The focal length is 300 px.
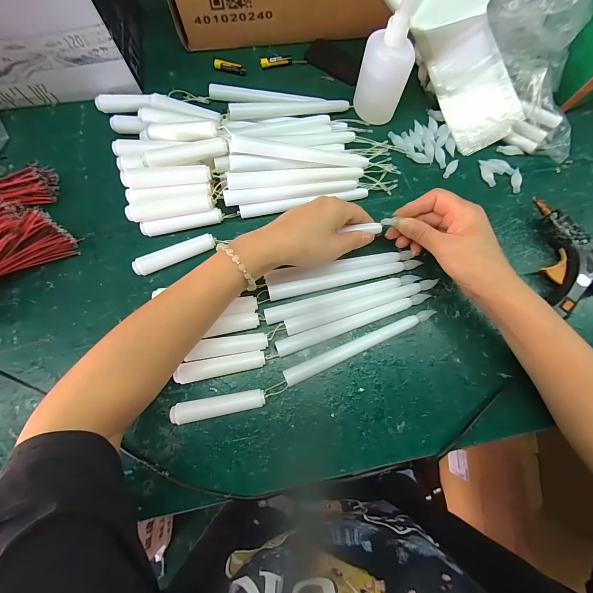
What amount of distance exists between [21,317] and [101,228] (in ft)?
0.42

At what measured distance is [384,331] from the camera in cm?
31.1

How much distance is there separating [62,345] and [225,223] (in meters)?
0.22

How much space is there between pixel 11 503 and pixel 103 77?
0.43 meters

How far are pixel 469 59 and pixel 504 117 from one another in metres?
0.08

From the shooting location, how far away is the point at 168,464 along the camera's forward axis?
28.7 cm

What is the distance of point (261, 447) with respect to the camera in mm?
291

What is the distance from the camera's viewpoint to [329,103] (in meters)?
0.37

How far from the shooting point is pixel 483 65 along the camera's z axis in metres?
0.33

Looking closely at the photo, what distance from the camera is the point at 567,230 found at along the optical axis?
0.32 meters

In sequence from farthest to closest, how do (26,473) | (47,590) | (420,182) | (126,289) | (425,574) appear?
(420,182)
(126,289)
(425,574)
(26,473)
(47,590)

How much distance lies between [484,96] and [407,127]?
0.285ft

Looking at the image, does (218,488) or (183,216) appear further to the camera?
(183,216)

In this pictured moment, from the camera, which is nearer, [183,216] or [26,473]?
[26,473]

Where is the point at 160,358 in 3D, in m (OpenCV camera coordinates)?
(-0.104, 0.048, 0.226)

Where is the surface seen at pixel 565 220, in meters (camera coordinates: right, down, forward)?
(0.293, -0.083, 0.322)

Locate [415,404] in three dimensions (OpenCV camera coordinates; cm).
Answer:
(12.1, 11.0, 30.0)

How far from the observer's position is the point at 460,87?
0.35 metres

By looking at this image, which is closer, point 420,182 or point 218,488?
point 218,488

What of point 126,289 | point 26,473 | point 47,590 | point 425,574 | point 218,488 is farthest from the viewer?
point 126,289

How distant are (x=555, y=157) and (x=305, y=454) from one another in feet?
1.50

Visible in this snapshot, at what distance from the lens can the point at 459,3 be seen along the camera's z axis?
297mm

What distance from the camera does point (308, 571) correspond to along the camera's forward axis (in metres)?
0.21
